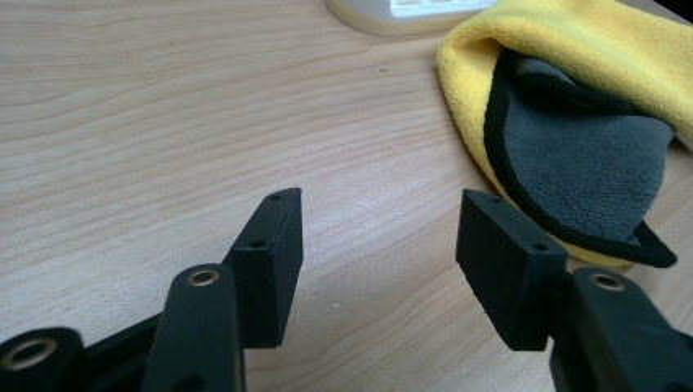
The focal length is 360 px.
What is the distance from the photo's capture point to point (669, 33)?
0.24m

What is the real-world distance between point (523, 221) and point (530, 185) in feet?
0.33

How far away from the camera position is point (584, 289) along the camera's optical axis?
2.42 inches

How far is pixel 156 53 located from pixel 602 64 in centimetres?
25.0

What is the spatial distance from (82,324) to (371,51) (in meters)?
0.20

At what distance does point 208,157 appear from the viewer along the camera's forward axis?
147mm

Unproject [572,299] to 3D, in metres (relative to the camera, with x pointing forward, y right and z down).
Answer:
(0.063, 0.041, 0.019)

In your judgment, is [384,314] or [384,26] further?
[384,26]

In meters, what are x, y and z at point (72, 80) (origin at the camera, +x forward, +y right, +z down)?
(0.154, -0.120, -0.051)

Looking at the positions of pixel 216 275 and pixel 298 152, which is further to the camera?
pixel 298 152

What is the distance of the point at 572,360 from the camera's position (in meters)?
0.06

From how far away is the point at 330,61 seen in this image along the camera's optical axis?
0.680ft

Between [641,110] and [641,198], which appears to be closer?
[641,198]

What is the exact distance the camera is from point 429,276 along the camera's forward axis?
0.14 metres

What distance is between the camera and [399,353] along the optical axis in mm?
119

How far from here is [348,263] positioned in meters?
0.13

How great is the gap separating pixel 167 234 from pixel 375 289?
0.08 m

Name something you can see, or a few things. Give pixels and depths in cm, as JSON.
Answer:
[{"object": "cloth", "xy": [572, 123], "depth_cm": 20.3}]
